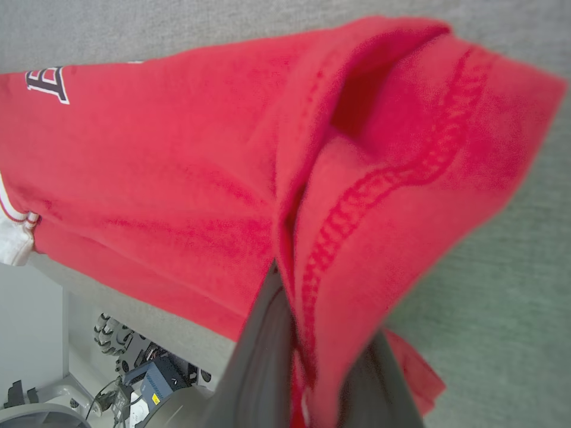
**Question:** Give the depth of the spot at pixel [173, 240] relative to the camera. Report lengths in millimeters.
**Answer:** About 155 millimeters

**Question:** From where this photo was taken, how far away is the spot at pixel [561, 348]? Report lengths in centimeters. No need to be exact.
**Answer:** About 8 centimeters

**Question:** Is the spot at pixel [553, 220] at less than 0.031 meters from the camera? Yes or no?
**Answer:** No

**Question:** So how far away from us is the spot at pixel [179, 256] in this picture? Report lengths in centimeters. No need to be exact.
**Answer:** About 15 centimeters

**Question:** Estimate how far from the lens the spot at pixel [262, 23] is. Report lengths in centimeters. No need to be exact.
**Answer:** About 12 centimeters

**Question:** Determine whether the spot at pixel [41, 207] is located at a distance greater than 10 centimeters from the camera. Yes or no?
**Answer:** Yes

